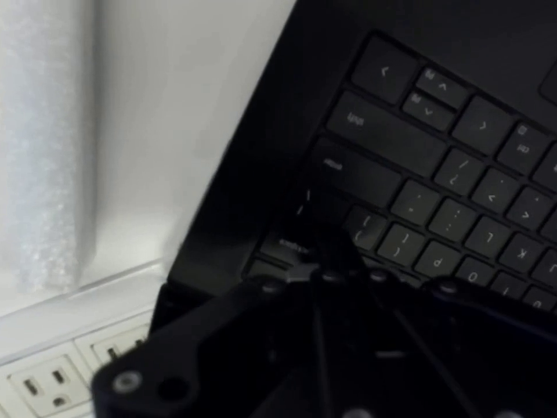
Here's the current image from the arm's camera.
(1) Guess how far the surface at (242,302) is from the lens. (Unit: inches) Just the number.
Solution: 4.4
(2) Between the surface at (523,270) and the surface at (91,126), which is further from where the shot was taken?
Solution: surface at (523,270)
(3) Give the depth of the surface at (538,109) relative to the camera. (Unit: inches) Just the number.
Solution: 6.7
(4) Length of the straight line joining the surface at (91,126) and the surface at (436,364)? (Unit: inches) Just the number.
Solution: 4.9
(5) From where the camera sits, does the surface at (436,364) lie nearer than the surface at (398,229)? True or false?
Solution: True.
(6) Based on this photo, what's the distance between the surface at (523,270) and the surface at (242,302)? (Unit: inches) Just the number.
Solution: 5.6
